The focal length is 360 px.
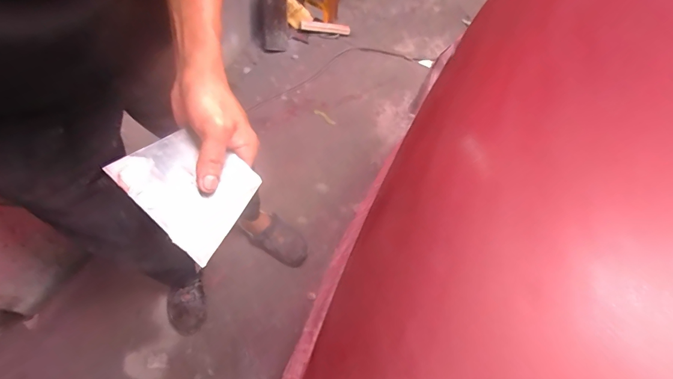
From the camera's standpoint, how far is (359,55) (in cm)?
161.6

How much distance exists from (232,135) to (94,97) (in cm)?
34.5

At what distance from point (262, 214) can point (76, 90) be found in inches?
28.99

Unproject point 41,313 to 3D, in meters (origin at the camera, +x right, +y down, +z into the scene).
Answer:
(-0.859, 0.361, 1.061)

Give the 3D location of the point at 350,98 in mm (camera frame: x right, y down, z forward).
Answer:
(56, -372, 1497)

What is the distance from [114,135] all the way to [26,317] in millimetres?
833

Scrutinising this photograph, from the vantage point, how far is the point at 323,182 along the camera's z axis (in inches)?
53.41

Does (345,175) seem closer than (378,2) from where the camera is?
Yes

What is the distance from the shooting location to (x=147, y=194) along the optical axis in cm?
34.9

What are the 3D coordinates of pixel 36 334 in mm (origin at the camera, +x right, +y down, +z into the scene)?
(-879, 426, 1069)

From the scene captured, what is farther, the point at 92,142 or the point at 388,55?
the point at 388,55

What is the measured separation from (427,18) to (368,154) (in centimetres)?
83.7

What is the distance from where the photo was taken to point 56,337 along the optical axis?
1.073m

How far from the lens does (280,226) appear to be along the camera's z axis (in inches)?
47.68

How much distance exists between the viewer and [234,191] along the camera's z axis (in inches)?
14.47

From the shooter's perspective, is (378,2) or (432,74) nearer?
(432,74)

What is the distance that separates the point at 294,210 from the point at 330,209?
0.132 meters

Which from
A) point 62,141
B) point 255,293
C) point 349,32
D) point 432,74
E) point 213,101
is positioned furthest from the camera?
point 349,32

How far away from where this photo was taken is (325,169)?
1.381 m

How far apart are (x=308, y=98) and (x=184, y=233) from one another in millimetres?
1229

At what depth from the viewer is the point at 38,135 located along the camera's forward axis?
0.504 meters

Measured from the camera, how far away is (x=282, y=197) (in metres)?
1.339

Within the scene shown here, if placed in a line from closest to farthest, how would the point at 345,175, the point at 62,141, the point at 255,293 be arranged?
the point at 62,141 < the point at 255,293 < the point at 345,175
